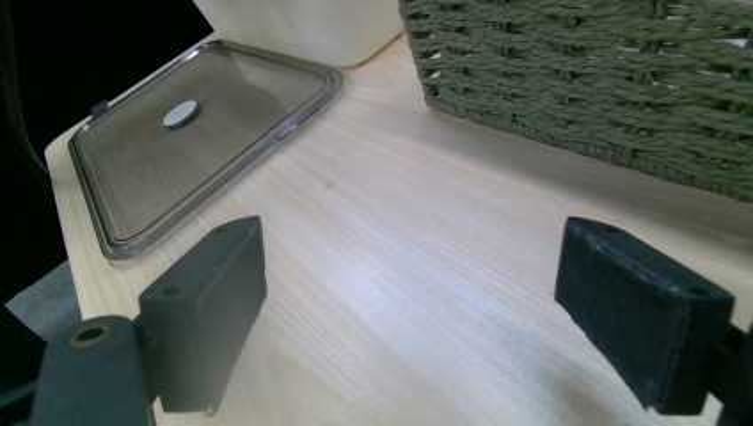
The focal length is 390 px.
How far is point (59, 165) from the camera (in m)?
0.389
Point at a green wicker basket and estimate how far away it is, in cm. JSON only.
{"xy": [613, 78], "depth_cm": 13.9}
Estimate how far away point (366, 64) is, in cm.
30.1
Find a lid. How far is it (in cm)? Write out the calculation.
Location: (160, 151)
Edges: (89, 206), (284, 57)
Size in the image = √((284 - 89)² + (206 - 57)²) = 245 px
Physical size ≈ 20.2 cm
Distance from the camera = focal length × physical size / size in the image = 390 × 20.2 / 245 = 32.2 cm
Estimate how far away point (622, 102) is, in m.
0.143
